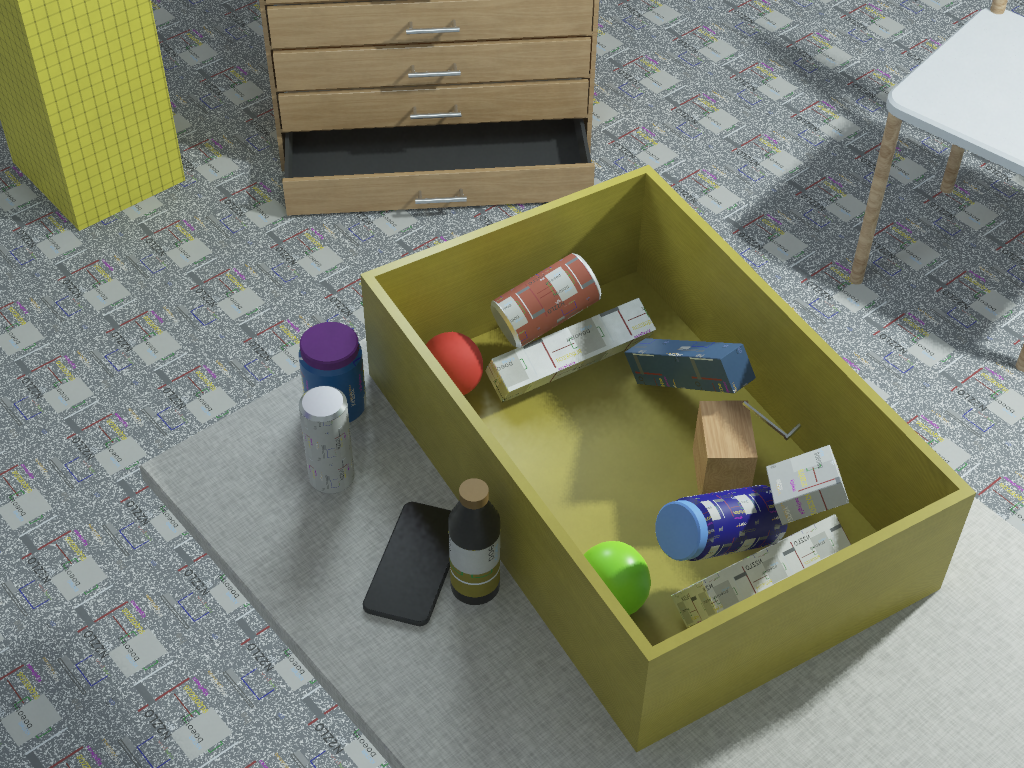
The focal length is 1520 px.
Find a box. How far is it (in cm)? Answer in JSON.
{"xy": [760, 570], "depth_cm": 157.5}
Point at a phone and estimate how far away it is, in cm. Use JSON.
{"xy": [412, 566], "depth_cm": 168.0}
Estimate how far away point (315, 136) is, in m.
3.44
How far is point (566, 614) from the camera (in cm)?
156.9
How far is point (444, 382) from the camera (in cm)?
164.7
